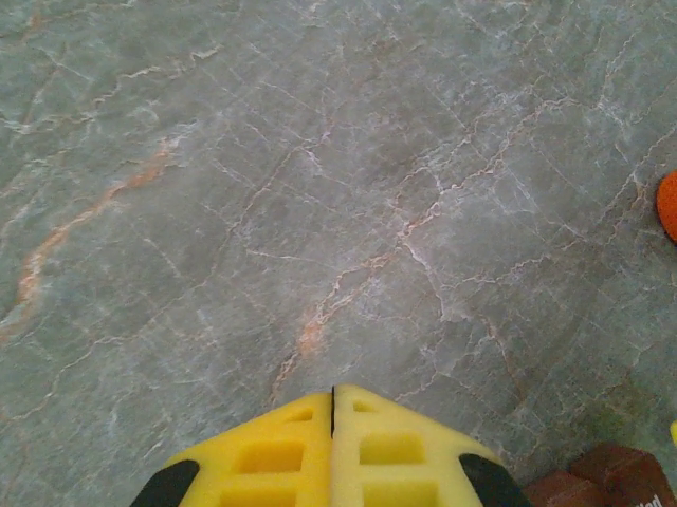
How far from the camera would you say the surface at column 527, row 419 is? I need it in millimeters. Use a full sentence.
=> The surface at column 527, row 419 appears at a camera distance of 186 mm.
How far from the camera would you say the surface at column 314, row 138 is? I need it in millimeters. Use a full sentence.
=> The surface at column 314, row 138 appears at a camera distance of 198 mm.
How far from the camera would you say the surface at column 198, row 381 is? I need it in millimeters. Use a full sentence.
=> The surface at column 198, row 381 appears at a camera distance of 166 mm.
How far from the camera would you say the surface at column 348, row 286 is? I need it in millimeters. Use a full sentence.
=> The surface at column 348, row 286 appears at a camera distance of 185 mm.
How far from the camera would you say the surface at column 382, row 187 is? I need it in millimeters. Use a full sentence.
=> The surface at column 382, row 187 appears at a camera distance of 198 mm.
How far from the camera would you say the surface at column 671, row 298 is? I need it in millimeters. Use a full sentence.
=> The surface at column 671, row 298 appears at a camera distance of 213 mm.
